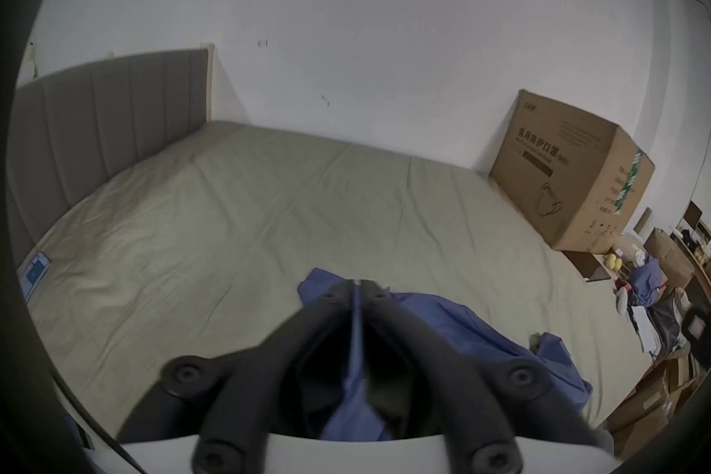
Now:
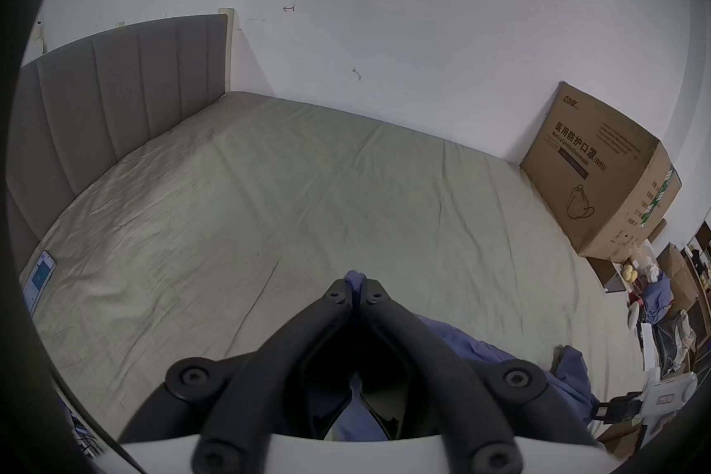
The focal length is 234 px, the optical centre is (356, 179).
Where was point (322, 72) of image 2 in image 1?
[293, 100]
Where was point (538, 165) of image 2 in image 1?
[505, 171]
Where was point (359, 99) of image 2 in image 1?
[329, 124]
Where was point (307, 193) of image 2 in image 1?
[276, 204]
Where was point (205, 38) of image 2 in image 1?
[188, 71]
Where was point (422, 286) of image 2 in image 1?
[381, 279]
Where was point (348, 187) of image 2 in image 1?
[314, 199]
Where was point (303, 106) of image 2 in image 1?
[277, 132]
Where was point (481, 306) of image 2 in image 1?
[442, 297]
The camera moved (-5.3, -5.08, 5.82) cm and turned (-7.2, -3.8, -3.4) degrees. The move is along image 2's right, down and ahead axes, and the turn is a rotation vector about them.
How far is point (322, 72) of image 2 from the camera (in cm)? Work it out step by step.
In image 1: (293, 100)
Lens distortion: too large to triangulate
Depth: about 91.0 cm
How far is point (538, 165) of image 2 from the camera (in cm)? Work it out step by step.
In image 1: (505, 171)
Lens distortion: too large to triangulate
Depth: about 89.9 cm
